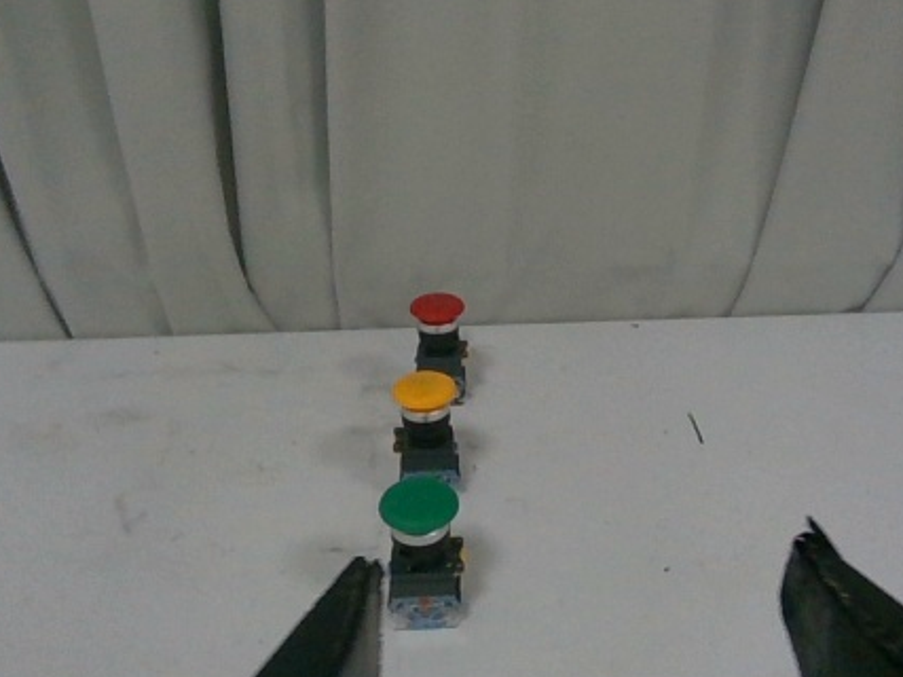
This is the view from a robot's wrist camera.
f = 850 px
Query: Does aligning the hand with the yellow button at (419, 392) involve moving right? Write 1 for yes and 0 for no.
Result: 0
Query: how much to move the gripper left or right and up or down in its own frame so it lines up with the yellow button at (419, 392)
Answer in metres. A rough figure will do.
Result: The gripper should go 0.04 metres left and 0.18 metres down.
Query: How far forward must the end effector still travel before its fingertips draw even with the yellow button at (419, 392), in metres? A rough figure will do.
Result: About 0.34 metres, forward only.
